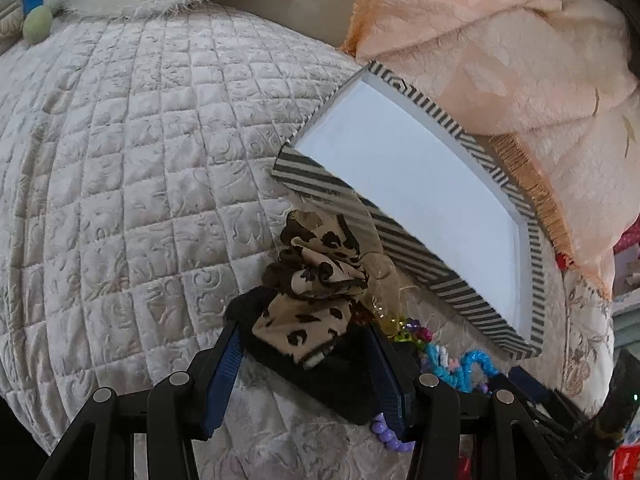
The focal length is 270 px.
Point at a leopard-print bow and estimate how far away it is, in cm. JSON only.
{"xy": [319, 278], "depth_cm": 12.1}
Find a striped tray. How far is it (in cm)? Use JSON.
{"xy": [294, 170], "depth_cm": 17.1}
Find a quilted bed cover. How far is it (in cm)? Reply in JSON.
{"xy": [117, 202], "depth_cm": 14.1}
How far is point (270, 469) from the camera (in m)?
0.121
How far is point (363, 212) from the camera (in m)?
0.170
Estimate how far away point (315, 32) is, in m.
0.333
